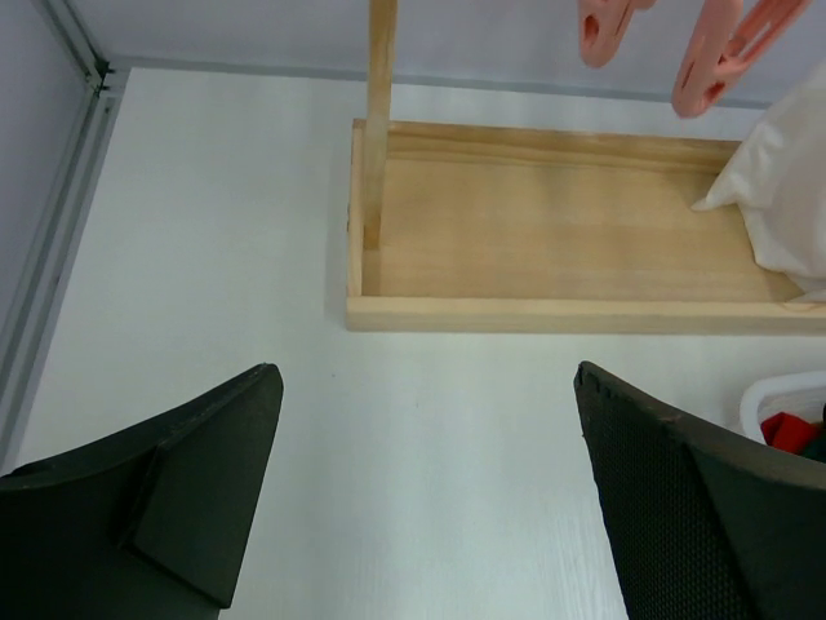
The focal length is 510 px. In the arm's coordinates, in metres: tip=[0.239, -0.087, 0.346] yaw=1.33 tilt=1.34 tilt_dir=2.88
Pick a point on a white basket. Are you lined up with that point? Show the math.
White basket: pixel (798, 394)
Going straight down, the gripper lands at: (380, 500)
Offset right in the picture ~ 0.354 m
Offset up in the picture ~ 0.083 m
Picture right, in the arm's axes = (cos(yaw), sin(yaw)) = (cos(1.33), sin(1.33)) = (0.238, 0.971)
Picture up, in the arm's axes = (-sin(yaw), cos(yaw)) = (-0.971, 0.238)
Move = offset right * picture right + offset up * picture up = 0.354 * (0.238, 0.971) + 0.083 * (-0.971, 0.238) = (0.004, 0.363) m
Goal = tip + move = (0.239, -0.087) + (0.004, 0.363) = (0.243, 0.276) m
Length of the move = sqrt(0.004**2 + 0.363**2) = 0.363 m
Lined up (within 0.02 m)? 0.363 >= 0.02, so no
